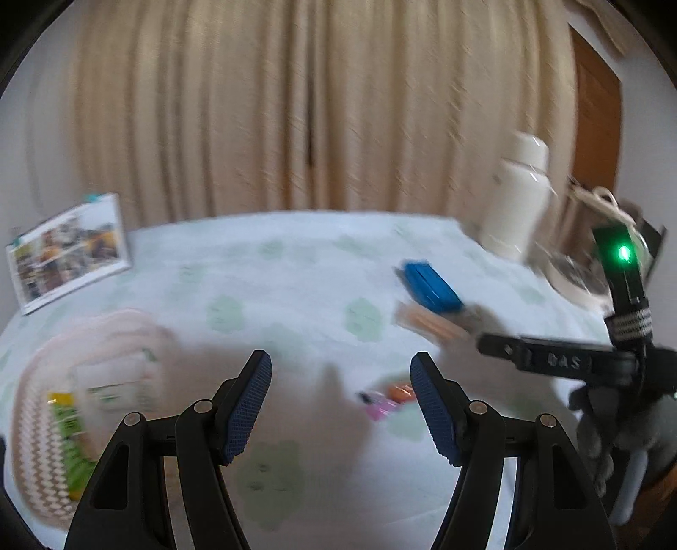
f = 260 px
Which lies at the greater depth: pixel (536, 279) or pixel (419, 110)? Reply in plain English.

That's pixel (419, 110).

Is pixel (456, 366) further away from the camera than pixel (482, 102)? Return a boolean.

False

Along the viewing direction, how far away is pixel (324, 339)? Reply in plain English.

I'd estimate 25.1 cm.

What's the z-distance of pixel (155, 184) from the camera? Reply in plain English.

Roughly 70.7 cm.

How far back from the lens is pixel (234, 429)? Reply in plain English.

6.8 cm from the camera.

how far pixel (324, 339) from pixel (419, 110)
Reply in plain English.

Roughly 86.8 cm.

